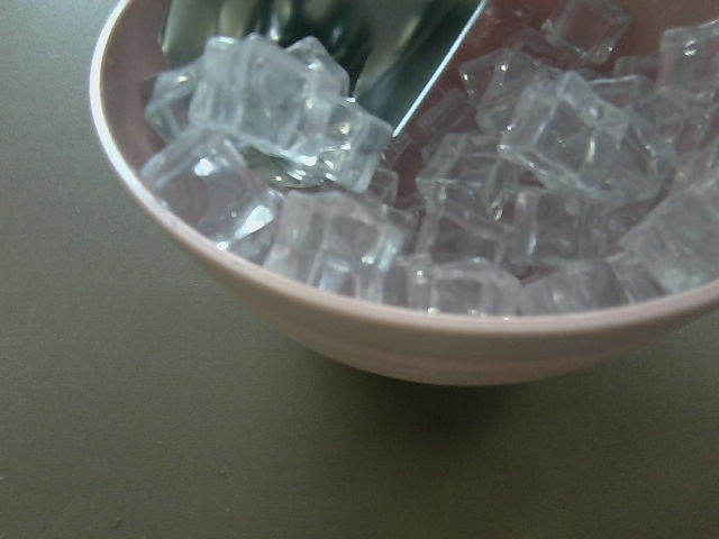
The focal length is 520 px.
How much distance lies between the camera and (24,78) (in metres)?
0.272

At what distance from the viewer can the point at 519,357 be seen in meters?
0.110

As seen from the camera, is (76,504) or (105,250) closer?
(76,504)

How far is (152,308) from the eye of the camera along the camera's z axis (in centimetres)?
21.3

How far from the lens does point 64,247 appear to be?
0.741 feet

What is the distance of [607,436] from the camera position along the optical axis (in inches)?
7.48

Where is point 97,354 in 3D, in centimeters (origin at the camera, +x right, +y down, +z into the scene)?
(-10.3, 3.2, 20.4)

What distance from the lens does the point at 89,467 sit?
0.185 meters

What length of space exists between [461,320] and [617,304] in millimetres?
53

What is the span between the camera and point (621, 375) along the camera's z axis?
200 millimetres

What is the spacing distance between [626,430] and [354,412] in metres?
0.100

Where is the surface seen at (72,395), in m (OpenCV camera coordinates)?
(-0.108, 0.047, 0.197)

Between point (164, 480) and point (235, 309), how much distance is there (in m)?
0.068

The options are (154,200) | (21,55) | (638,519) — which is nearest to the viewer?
(154,200)

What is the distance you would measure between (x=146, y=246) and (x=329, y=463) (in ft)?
0.396

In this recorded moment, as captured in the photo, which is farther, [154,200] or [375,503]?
[375,503]

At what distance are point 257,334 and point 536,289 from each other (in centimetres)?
11.8

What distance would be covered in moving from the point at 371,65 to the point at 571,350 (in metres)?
0.137

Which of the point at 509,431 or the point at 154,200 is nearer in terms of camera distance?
the point at 154,200

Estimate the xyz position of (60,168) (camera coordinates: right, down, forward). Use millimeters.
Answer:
(-141, -49, 245)

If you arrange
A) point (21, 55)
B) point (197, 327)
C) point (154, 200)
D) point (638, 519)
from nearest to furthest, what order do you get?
point (154, 200), point (638, 519), point (197, 327), point (21, 55)

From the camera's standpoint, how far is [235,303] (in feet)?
0.703

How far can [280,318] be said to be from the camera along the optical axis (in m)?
0.124
